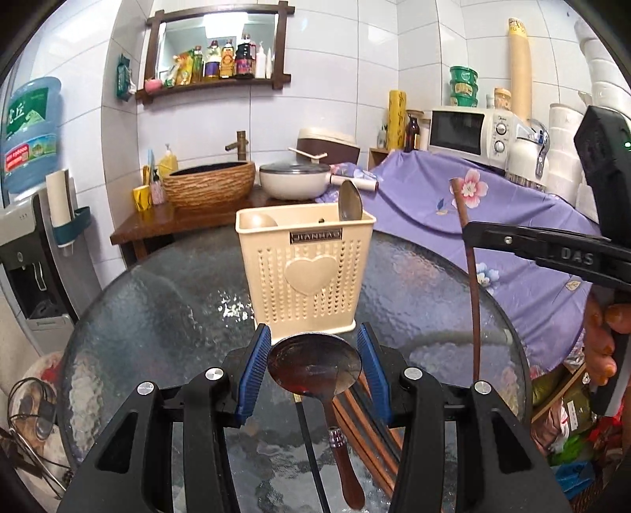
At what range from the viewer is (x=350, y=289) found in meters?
0.28

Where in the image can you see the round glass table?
[158,316]

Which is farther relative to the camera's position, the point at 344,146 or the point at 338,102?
the point at 338,102

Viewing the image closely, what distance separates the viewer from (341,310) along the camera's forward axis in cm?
29.8

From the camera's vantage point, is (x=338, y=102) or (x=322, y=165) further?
(x=338, y=102)

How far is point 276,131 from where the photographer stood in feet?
3.57

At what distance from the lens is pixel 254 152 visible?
1104 millimetres

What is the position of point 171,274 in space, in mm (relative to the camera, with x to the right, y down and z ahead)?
(-290, 19, 427)

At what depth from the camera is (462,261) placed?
2.219 feet

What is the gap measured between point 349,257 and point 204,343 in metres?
0.22

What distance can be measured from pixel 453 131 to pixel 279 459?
3.933ft

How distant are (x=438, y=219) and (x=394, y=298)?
0.54m

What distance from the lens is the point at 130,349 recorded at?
0.25 meters

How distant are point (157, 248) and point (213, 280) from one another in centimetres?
56.5

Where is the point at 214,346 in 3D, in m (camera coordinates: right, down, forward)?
(-0.131, 0.105, 0.284)

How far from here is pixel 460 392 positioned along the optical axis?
0.07m

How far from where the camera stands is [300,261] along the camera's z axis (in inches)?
9.50

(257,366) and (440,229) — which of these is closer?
(257,366)
